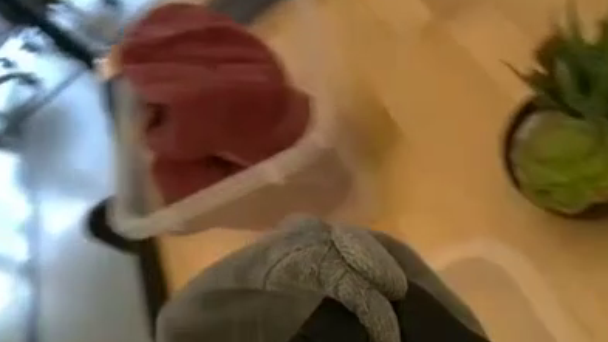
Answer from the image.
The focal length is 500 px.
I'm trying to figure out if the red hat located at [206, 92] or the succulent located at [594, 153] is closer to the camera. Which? the succulent
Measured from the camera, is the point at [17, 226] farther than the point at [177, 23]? yes
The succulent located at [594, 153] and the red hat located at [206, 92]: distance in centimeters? 25.3 cm
